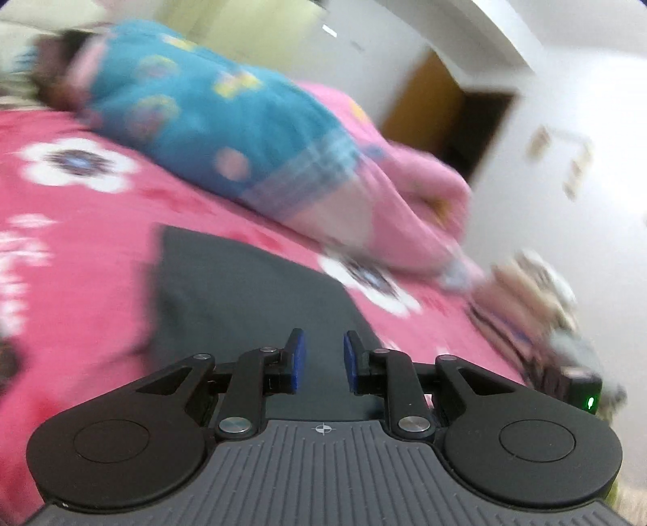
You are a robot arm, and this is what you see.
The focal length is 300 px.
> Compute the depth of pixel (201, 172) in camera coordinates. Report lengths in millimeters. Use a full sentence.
Along the camera's viewing axis, pixel (201, 172) is 523 mm out.
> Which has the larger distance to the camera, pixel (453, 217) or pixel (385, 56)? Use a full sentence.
Of the two, pixel (453, 217) and pixel (385, 56), the farther is pixel (385, 56).
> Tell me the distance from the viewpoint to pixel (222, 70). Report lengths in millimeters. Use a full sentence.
Looking through the camera, pixel (222, 70) is about 555 mm away.
